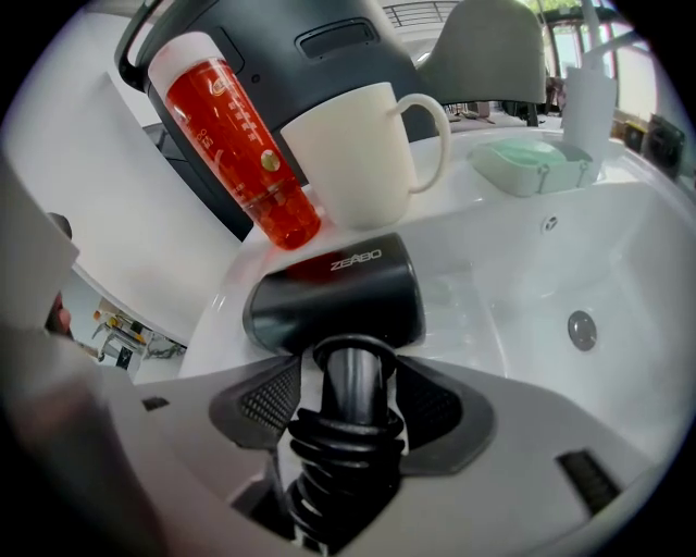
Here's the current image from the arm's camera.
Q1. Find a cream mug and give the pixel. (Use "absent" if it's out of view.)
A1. (x=353, y=153)

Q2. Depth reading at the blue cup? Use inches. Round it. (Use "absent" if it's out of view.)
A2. absent

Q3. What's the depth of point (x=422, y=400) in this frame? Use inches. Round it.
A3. 3 inches

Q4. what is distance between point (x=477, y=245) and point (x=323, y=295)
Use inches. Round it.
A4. 4 inches

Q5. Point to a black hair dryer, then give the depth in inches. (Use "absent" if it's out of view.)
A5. (x=338, y=295), 4 inches

